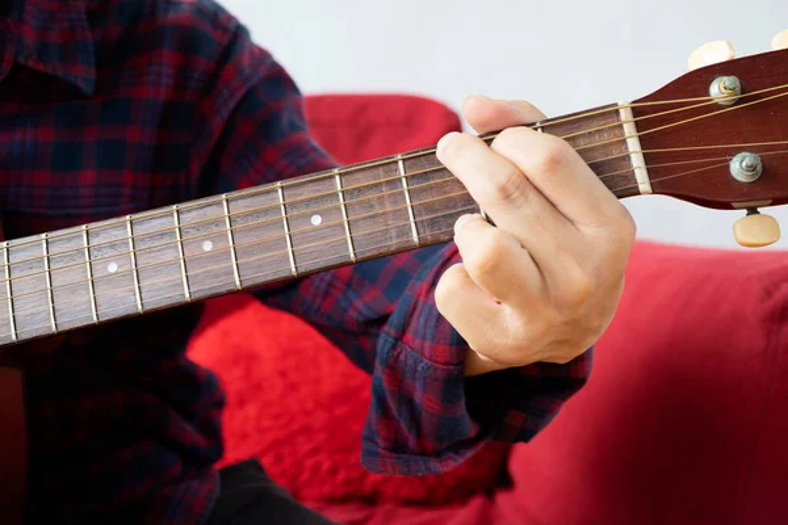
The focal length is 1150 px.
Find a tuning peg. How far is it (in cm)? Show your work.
Location: (755, 230)
Edges: (733, 230), (779, 230)
Span in the image = 779 - 733 = 46 px
True span ≈ 2.1 cm
Distance from the camera = focal length · true span / span in the image = 1150 · 2.1 / 46 = 52.5 cm
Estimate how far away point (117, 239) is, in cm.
60.1
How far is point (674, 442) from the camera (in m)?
0.683
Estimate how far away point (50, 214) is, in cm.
69.2
